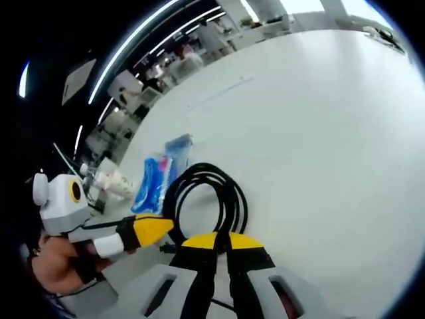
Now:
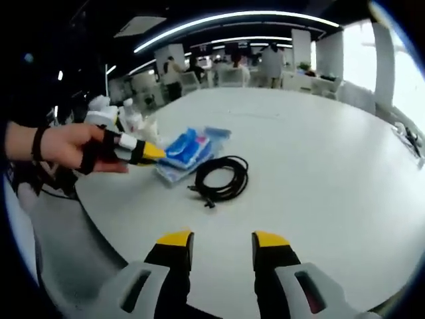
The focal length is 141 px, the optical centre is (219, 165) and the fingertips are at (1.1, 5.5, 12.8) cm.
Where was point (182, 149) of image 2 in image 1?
[147, 192]
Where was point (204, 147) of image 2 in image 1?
[170, 173]
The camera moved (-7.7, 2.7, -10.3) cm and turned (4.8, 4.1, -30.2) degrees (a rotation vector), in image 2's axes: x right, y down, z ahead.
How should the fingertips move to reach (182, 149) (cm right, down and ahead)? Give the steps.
In image 1: (147, 192)
Lens distortion: too large to triangulate
Depth ≈ 32.8 cm
Right of the camera = (x − centre x) × depth ÷ focal length = (182 − 219) × 32.8 ÷ 141 = -8.6 cm
Down from the camera = (y − centre y) × depth ÷ focal length = (149 − 165) × 32.8 ÷ 141 = -3.7 cm
Offset = (right, down, depth) − fingertips = (-8.6, -3.7, 32.8) − (1.1, 5.5, 12.8) = (-9.7, -9.2, 20.0) cm
Between the fingers? no
